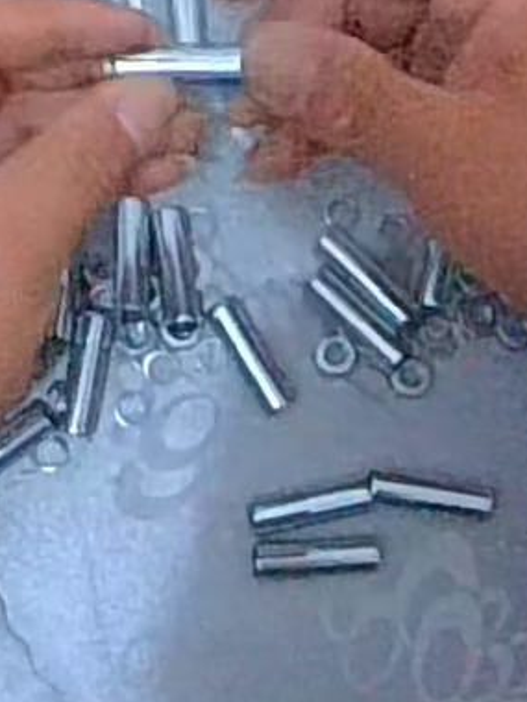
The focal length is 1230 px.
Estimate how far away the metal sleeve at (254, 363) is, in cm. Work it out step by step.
Endpoints: (217, 301), (284, 410)
Real span ≈ 4.1 cm
Apparent span = √((284 − 217)² + (410 − 301)²) = 128 px
Depth = focal length × real span / apparent span = 1230 × 4.1 / 128 = 39.4 cm
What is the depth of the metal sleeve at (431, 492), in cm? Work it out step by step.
Endpoints: (368, 486), (495, 507)
Real span ≈ 4.1 cm
Apparent span = √((495 − 368)² + (507 − 486)²) = 129 px
Depth = focal length × real span / apparent span = 1230 × 4.1 / 129 = 39.1 cm
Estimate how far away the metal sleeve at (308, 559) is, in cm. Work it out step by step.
Endpoints: (252, 561), (381, 554)
Real span ≈ 4.1 cm
Apparent span = √((381 − 252)² + (561 − 554)²) = 129 px
Depth = focal length × real span / apparent span = 1230 × 4.1 / 129 = 39.1 cm
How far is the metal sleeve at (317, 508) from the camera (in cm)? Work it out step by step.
Endpoints: (248, 519), (372, 495)
Real span ≈ 4.0 cm
Apparent span = √((372 − 248)² + (519 − 495)²) = 126 px
Depth = focal length × real span / apparent span = 1230 × 4.0 / 126 = 39.0 cm
